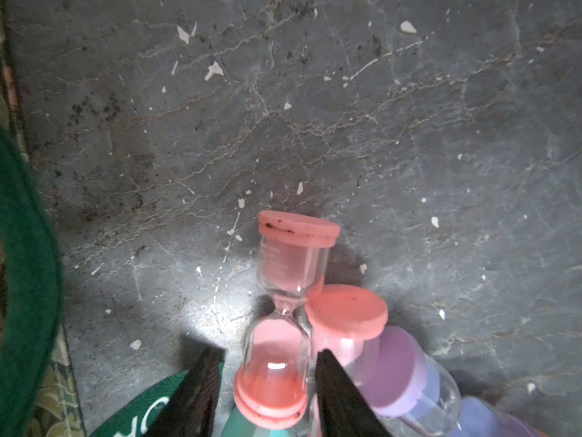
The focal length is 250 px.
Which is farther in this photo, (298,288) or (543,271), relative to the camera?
(543,271)

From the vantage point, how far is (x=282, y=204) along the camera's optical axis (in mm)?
151

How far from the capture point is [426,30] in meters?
0.144

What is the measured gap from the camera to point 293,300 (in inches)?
5.07

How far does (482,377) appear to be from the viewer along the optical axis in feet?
0.571

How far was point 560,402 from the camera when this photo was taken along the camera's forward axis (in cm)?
18.0

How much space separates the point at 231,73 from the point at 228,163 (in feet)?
0.156

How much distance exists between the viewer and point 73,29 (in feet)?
0.426

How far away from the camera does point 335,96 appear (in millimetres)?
145

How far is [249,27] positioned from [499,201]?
0.576 ft

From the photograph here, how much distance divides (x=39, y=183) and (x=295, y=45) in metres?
0.171

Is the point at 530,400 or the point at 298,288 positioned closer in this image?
the point at 298,288

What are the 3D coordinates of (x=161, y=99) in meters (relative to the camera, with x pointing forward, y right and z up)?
(0.138, -0.076, 0.065)

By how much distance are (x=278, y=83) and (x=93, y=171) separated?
0.398ft

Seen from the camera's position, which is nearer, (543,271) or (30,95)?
(30,95)

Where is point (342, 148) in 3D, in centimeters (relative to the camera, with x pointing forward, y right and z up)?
(14.9, 3.0, 3.9)

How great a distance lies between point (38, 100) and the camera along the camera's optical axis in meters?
0.133

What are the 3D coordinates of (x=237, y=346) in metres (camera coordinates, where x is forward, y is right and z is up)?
(0.160, -0.036, -0.079)

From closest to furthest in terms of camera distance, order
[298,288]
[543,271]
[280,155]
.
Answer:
[298,288] → [280,155] → [543,271]

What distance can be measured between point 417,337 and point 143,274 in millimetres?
182

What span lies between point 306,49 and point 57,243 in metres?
0.187

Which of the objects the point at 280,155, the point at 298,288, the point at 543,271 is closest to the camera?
the point at 298,288

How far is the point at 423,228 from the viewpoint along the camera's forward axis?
158 mm
